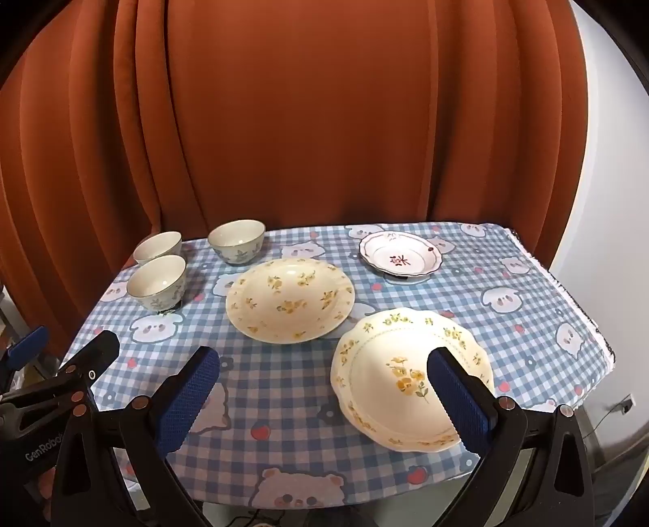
In this image, the depth of pixel column 188, row 100 is roughly 0.390 meters.
The real-world distance between pixel column 357, row 314 and pixel column 422, row 79 is approximately 0.539 meters.
Pixel column 457, row 182 appears at a camera distance of 0.597 meters.
The z-distance from the camera to pixel column 393, row 343 is 0.337 meters.
